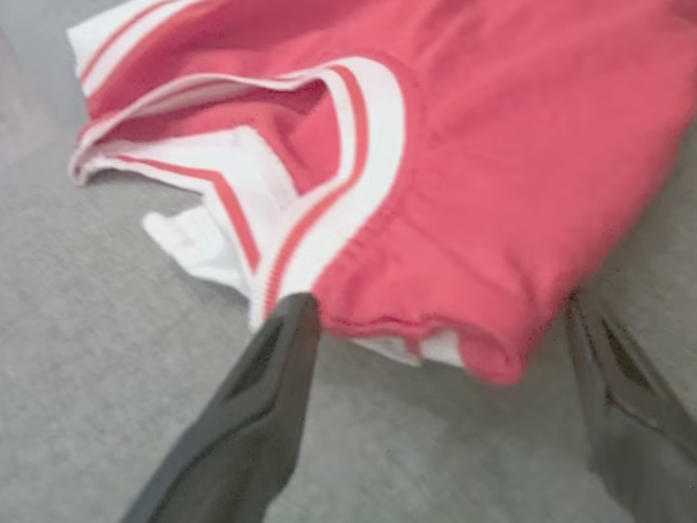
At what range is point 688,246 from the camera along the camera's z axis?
12.5 cm

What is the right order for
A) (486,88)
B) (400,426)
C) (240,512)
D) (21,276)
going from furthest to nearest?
(21,276) → (486,88) → (400,426) → (240,512)

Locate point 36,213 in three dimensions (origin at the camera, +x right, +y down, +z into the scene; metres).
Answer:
(-0.107, -0.017, 0.231)

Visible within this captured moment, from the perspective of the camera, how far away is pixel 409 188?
0.131m

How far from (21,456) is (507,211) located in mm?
119

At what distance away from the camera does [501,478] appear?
0.350 feet

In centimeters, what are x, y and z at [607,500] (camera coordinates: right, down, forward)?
(4.3, 4.0, 9.8)

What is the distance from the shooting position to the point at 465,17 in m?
0.175

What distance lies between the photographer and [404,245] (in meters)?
0.118

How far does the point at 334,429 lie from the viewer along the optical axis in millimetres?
124

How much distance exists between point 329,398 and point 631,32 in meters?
0.116

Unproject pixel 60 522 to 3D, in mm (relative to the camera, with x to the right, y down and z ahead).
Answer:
(-57, 52, 131)

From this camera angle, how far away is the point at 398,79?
162mm

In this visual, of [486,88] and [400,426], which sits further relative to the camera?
[486,88]

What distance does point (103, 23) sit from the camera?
0.911ft

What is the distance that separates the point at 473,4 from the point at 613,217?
0.323 feet

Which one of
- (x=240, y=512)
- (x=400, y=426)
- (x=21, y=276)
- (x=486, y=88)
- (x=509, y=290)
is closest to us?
(x=240, y=512)

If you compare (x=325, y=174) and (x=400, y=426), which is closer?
(x=400, y=426)

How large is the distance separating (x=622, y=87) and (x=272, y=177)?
0.088 meters

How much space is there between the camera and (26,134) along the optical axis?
1.247 metres

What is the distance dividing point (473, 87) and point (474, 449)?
0.280 ft

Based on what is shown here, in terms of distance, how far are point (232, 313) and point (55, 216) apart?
10.0cm

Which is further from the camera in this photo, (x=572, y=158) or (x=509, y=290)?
(x=572, y=158)
